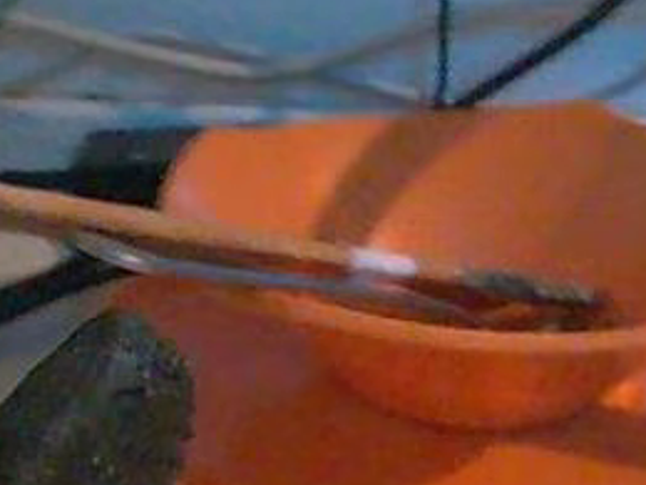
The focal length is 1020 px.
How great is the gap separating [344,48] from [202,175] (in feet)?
0.479

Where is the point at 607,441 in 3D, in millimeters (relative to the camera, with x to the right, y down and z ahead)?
(82, 57, 281)

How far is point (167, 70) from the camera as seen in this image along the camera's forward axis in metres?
0.474

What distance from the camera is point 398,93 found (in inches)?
18.06

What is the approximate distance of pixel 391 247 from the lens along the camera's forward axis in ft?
1.189

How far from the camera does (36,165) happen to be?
48.3cm

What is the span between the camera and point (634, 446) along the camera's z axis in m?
0.278

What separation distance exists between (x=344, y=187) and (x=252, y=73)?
4.72 inches

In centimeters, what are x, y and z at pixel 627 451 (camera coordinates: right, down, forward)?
(8.6, 5.9, 27.5)

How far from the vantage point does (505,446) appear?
27.9cm

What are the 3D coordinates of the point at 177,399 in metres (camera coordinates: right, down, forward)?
(-0.014, 0.015, 0.098)

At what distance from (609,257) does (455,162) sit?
72mm

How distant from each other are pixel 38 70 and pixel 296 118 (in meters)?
0.120

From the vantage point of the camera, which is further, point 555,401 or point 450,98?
point 450,98

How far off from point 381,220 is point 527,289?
0.075 metres

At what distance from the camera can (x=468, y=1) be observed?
43.8cm

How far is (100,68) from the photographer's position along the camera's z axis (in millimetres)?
479

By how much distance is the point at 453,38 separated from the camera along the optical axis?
0.445 meters

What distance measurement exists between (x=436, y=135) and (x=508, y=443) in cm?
14.2
